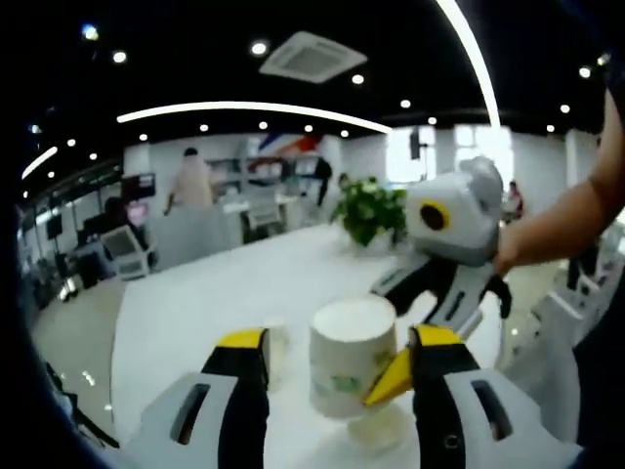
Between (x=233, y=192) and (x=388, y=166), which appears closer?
(x=233, y=192)

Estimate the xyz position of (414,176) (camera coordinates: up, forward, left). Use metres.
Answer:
(1.816, 5.411, -2.279)

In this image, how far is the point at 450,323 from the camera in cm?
11.5

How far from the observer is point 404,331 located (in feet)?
1.44

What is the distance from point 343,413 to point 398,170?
6.30 m

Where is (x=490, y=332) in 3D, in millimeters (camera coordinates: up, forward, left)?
(-228, 368, -387)

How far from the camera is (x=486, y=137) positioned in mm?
3749

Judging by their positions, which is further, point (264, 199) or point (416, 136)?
point (264, 199)

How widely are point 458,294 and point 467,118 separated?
6.06 metres

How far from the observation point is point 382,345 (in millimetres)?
103

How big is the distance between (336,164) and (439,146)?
3454mm

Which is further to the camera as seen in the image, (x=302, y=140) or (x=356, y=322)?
(x=302, y=140)

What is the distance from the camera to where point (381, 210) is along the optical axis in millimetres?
775

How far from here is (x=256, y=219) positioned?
111.47 inches

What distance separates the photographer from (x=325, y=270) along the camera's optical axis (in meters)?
0.79

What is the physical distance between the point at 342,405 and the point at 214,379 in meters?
0.09

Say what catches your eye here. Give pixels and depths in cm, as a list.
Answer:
- green plant (371,210): 76.6 cm

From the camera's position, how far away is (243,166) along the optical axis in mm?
4709
